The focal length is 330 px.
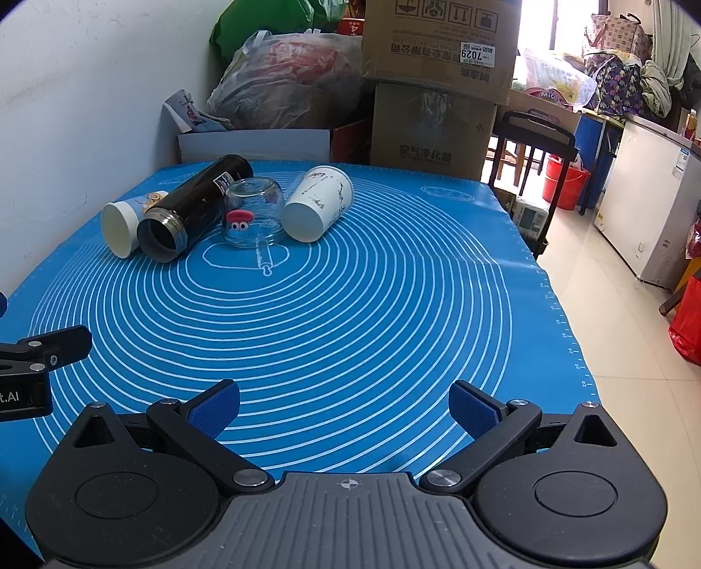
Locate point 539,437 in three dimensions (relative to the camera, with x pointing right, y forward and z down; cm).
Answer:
(5.7, 8.2, 4.0)

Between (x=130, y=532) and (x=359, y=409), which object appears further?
(x=359, y=409)

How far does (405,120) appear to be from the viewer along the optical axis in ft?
1.84

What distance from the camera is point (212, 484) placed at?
5.2 centimetres

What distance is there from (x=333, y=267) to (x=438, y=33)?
43.3 centimetres

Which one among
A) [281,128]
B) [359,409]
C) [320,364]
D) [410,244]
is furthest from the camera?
[281,128]

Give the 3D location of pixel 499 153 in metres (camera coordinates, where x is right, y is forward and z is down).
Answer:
(0.317, 0.594, -0.328)

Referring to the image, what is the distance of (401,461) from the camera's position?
0.17 meters

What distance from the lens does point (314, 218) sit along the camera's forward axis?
1.068ft

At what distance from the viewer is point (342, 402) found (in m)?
0.21

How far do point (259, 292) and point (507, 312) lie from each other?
22.8 centimetres

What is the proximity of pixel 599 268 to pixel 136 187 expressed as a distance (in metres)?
1.84

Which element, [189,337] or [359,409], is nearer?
[359,409]

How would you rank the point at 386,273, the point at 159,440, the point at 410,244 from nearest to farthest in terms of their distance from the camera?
1. the point at 159,440
2. the point at 386,273
3. the point at 410,244

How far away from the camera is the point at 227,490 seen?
0.06 metres

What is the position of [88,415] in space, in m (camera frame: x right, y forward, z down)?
(-0.077, 0.068, 0.032)

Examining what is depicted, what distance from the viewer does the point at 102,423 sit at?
0.07m

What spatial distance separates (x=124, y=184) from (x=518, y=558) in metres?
0.70

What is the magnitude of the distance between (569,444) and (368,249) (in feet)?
0.99

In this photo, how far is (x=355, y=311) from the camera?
272 millimetres

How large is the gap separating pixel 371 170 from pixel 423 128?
0.482 feet

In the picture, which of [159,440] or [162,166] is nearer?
[159,440]

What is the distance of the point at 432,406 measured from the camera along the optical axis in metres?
0.21
